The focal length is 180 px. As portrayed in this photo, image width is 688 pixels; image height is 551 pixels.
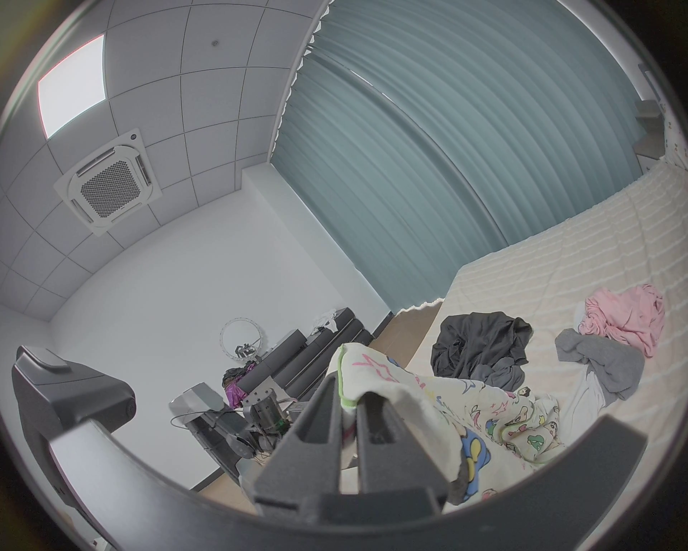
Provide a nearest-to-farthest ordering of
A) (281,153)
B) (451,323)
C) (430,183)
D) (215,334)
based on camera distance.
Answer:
1. (451,323)
2. (430,183)
3. (215,334)
4. (281,153)

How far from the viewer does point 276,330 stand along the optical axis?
7.030 ft

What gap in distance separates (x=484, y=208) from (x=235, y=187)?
3120mm

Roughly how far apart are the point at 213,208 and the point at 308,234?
1.496 meters

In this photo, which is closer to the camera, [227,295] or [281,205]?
[227,295]

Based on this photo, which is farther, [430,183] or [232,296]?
[232,296]

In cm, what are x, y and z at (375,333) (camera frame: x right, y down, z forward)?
(40.4, 74.6, 233.4)

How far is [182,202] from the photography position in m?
1.849

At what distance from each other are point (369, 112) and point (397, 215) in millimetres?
964

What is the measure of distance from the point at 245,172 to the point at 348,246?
1.806m

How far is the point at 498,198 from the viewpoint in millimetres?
1024

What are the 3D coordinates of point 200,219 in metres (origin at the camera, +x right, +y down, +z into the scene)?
(-1.998, -0.790, 2.126)

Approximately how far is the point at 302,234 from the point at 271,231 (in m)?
0.558

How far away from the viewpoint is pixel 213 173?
1.880 metres

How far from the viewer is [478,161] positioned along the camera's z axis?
981mm

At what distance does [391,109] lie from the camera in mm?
1122

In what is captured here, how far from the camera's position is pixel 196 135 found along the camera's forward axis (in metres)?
1.269

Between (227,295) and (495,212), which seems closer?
(495,212)

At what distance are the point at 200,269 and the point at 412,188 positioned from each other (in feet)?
8.252

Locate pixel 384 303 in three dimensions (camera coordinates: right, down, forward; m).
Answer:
(0.561, 0.385, 2.528)

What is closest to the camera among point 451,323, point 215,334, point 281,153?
point 451,323

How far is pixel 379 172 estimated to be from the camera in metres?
1.550

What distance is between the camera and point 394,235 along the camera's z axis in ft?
6.101
